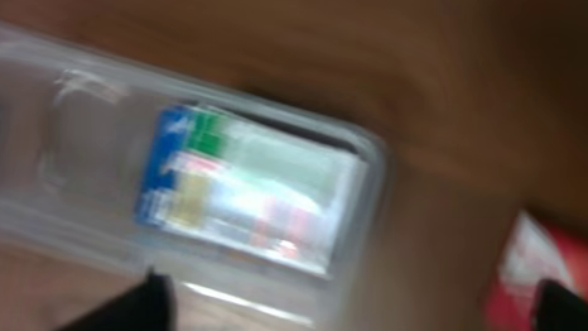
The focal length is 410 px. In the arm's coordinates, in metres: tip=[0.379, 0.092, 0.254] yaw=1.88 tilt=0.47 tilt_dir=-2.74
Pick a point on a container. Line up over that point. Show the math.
Container: pixel (135, 169)
Going straight down, the gripper lands at: (368, 211)
Error right in the image: about -0.211 m
Error up in the image: about 0.035 m
Image right, in the arm's axes = (cos(yaw), sin(yaw)) = (cos(1.88), sin(1.88)) = (-0.304, 0.953)
Image up, in the arm's axes = (-sin(yaw), cos(yaw)) = (-0.953, -0.304)
Move = error right * image right + error up * image up = -0.211 * (-0.304, 0.953) + 0.035 * (-0.953, -0.304) = (0.031, -0.212) m
Goal = tip + move = (0.379, 0.092) + (0.031, -0.212) = (0.410, -0.120) m
Length of the move = sqrt(0.031^2 + (-0.212)^2) = 0.214 m
Lined up to begin with (within 0.02 m)? 0.214 >= 0.02, so no
